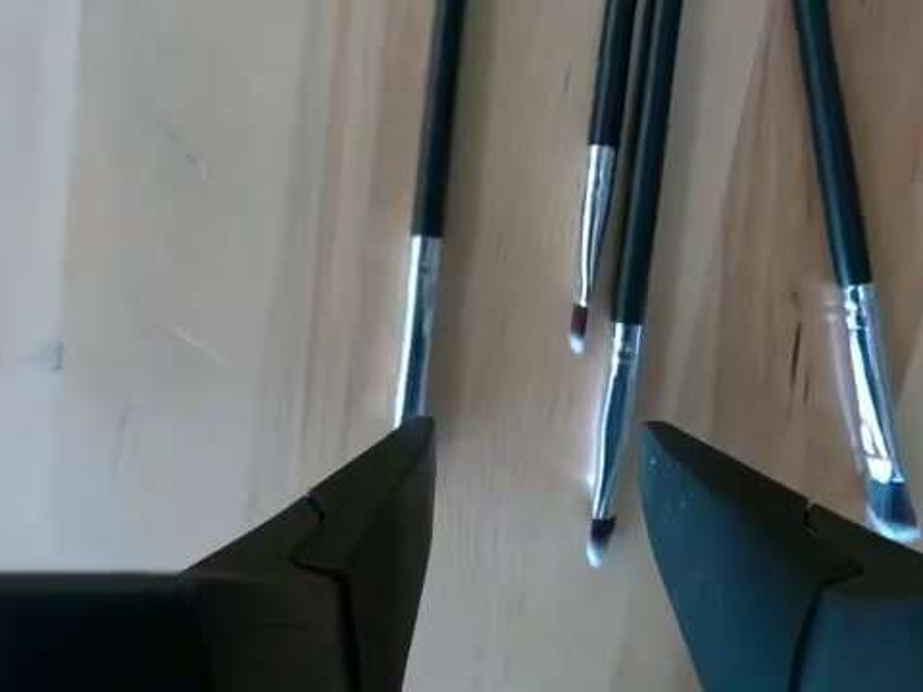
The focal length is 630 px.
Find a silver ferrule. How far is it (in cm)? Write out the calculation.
Pixel: (625, 337)
Endpoints: (602, 517), (630, 325)
Size in the image = √((630 - 602)² + (517 - 325)²) = 194 px
Physical size ≈ 4.1 cm
Distance = focal length × physical size / size in the image = 630 × 4.1 / 194 = 13.3 cm
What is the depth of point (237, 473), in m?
0.136
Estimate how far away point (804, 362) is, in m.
0.124
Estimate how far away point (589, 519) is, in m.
0.131
